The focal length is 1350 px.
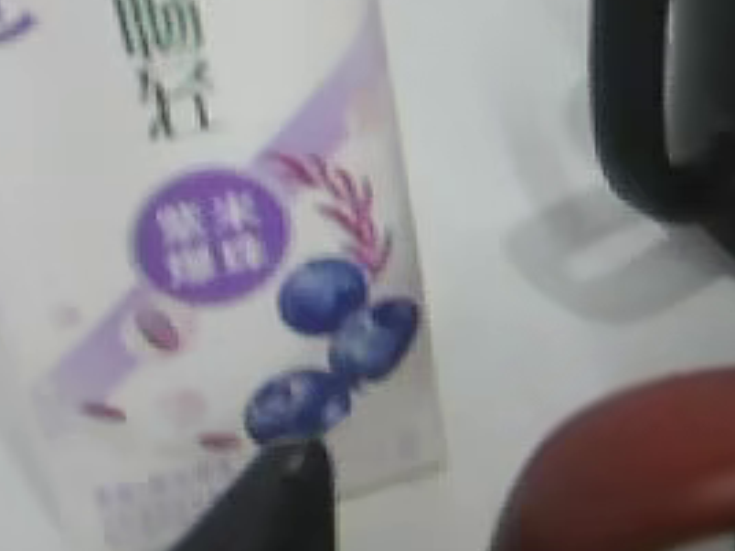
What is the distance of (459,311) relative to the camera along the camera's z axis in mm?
234

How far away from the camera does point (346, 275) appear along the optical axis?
0.584 ft

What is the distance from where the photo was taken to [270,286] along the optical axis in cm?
17.5

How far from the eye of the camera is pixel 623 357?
0.706 ft

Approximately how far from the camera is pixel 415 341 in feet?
0.617

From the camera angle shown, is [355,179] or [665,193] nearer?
[355,179]

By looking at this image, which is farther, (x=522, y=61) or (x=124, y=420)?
(x=522, y=61)

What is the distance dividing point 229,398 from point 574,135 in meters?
0.124

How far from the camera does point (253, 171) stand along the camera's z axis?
0.167m

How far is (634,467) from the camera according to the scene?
95 mm

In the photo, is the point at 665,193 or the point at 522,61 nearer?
the point at 665,193

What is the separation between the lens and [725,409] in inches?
3.77

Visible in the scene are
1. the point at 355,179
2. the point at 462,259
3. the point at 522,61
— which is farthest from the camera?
the point at 522,61

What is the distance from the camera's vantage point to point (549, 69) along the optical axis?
0.311 metres

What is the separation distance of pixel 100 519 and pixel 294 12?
0.246 feet

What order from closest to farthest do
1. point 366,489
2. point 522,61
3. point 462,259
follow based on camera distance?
point 366,489 < point 462,259 < point 522,61

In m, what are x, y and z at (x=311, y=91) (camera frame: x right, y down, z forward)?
(-0.007, -0.022, 0.165)

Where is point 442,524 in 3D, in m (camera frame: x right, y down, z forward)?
(0.011, 0.035, 0.190)

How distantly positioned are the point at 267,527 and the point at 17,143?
7.6 centimetres

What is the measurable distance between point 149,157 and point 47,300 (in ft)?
0.075

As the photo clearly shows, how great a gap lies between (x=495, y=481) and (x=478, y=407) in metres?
0.018

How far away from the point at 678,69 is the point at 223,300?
0.098m

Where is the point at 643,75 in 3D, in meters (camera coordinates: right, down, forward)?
(0.040, -0.029, 0.190)
